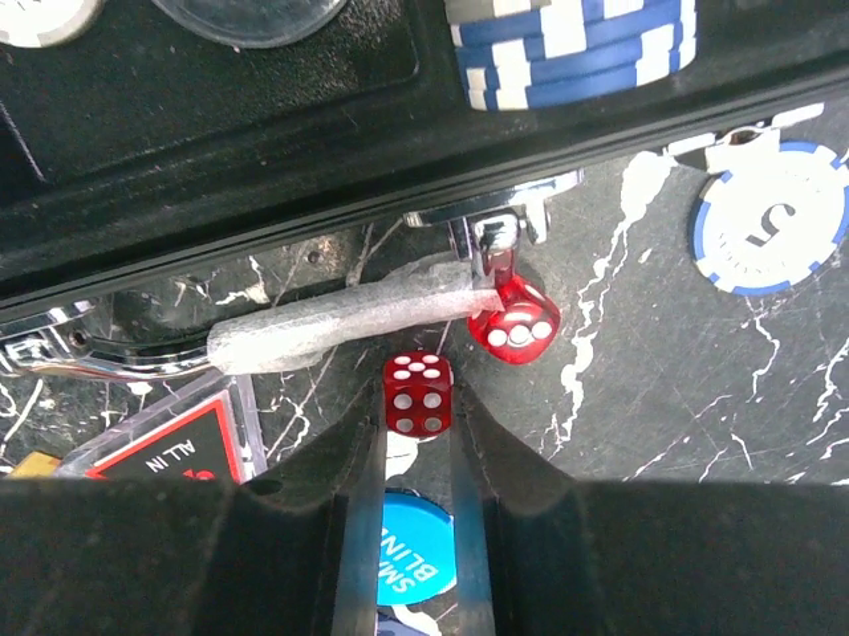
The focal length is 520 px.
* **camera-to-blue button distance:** 18.1 centimetres
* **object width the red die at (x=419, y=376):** 1.7 centimetres
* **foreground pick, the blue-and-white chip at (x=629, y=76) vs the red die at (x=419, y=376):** the blue-and-white chip
